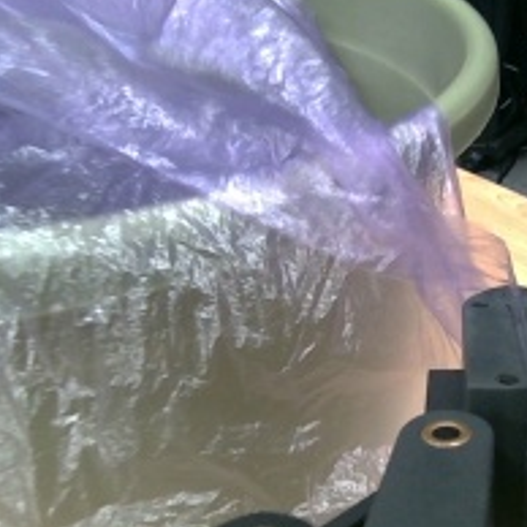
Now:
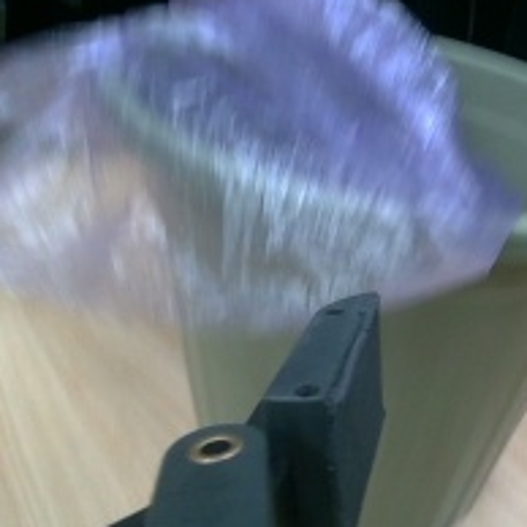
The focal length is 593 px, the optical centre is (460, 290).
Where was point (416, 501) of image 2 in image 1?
out of view
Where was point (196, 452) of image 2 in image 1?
on the gripper
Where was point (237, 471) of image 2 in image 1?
on the gripper
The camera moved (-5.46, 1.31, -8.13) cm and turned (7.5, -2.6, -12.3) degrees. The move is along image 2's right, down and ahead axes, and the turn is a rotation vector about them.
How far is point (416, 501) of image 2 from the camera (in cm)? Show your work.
In image 1: out of view, so can't triangulate
Depth ≈ 26.6 cm
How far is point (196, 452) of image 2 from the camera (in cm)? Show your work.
In image 1: it moves with the camera, so can't triangulate
Depth ≈ 6.3 cm
